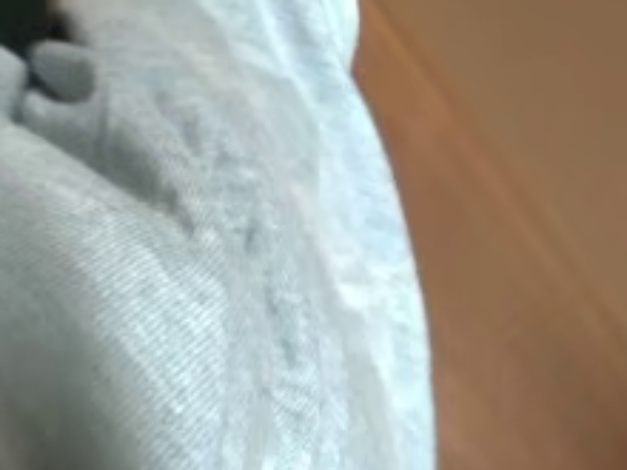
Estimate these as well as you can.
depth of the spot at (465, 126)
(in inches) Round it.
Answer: 24 inches.
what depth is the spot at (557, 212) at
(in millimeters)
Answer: 662 millimeters.
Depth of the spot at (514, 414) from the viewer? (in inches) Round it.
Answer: 26 inches.
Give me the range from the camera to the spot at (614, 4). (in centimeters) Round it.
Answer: 46 centimeters.
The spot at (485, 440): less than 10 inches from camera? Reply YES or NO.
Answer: NO.
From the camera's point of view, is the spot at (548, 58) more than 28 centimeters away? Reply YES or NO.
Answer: YES.
